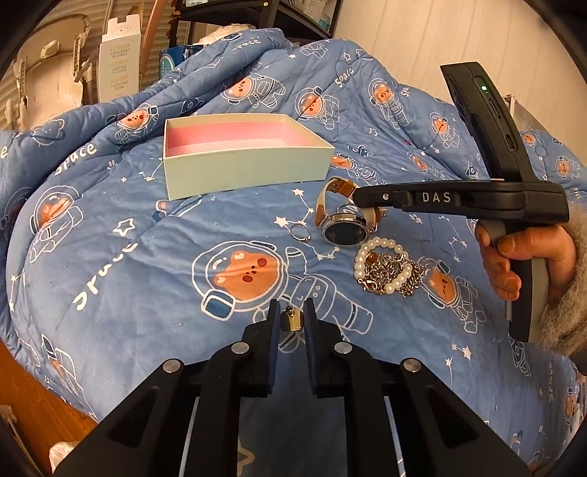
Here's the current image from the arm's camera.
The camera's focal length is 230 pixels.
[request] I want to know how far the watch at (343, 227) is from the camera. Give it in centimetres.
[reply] 18.0cm or so.
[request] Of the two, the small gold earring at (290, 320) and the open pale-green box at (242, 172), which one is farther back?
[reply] I'd go with the open pale-green box.
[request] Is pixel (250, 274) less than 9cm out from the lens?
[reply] No
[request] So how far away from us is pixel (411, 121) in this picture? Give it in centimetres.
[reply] Roughly 43.9cm.
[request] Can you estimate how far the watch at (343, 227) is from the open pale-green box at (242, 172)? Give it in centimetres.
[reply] Around 12.1cm, point to point.
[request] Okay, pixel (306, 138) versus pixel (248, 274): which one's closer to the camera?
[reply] It looks like pixel (248, 274) is nearer.
